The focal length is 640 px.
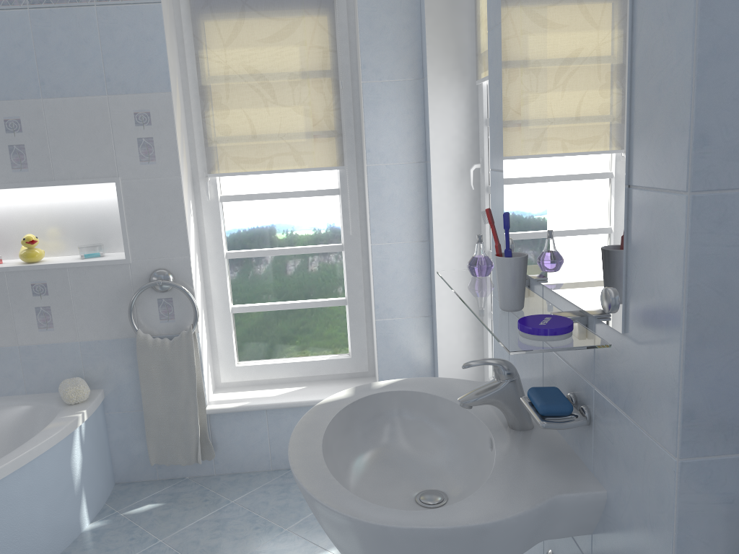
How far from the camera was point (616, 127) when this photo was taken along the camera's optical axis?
35.2 inches

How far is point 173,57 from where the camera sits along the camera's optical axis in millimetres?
2621

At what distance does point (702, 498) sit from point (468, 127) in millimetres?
1951

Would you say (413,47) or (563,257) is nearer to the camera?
(563,257)

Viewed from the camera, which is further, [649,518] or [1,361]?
[1,361]

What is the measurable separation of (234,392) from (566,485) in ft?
7.01

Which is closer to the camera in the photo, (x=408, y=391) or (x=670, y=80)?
(x=670, y=80)

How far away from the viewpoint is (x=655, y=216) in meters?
0.81

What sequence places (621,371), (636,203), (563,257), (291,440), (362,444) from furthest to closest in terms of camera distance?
1. (362,444)
2. (291,440)
3. (563,257)
4. (621,371)
5. (636,203)

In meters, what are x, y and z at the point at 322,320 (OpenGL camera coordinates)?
(-0.22, -0.20, -2.98)

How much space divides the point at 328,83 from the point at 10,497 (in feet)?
6.46

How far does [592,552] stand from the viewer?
1.11 metres

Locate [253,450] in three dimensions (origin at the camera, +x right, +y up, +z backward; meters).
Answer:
(-0.52, -0.78, -2.87)

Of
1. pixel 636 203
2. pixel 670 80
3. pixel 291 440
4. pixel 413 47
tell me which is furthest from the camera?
pixel 413 47

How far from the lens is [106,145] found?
2573mm

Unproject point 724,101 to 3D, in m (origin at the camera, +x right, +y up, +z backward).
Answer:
(0.40, 0.20, -0.72)

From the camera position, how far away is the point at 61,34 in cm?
248

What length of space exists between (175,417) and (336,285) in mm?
909

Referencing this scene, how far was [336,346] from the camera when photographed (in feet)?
9.89

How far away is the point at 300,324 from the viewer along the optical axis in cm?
298

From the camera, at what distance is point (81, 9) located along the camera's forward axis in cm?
247

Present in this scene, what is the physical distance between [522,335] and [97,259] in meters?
2.21

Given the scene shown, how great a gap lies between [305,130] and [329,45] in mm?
372
